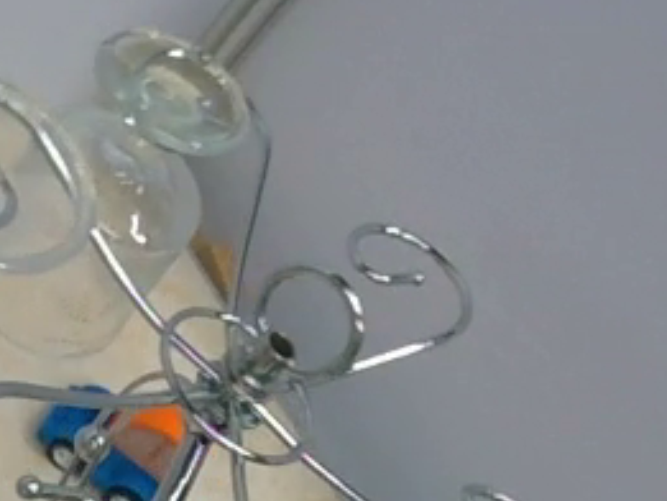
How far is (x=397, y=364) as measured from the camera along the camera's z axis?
2.953 feet

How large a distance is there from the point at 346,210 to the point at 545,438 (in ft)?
0.773

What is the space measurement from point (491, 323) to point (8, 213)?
600 mm

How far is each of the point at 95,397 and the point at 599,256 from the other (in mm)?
355

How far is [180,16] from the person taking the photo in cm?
92.4

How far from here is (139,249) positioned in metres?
0.385

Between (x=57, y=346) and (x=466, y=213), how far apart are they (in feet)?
1.042

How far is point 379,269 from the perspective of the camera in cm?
90.2

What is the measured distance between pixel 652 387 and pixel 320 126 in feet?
1.067

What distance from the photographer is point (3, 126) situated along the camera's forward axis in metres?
0.303

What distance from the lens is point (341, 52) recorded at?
91.1 centimetres

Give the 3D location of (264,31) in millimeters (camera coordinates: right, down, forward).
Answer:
(-62, -179, 950)

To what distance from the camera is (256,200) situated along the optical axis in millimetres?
962

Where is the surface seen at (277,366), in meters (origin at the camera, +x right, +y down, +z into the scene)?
(-0.017, 0.034, 0.321)

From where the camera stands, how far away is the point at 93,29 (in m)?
0.865

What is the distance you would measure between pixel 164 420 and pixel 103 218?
1.014 feet

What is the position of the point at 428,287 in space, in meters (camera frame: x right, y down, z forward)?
(0.067, 0.030, 0.880)

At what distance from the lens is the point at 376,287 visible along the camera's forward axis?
90.7 centimetres
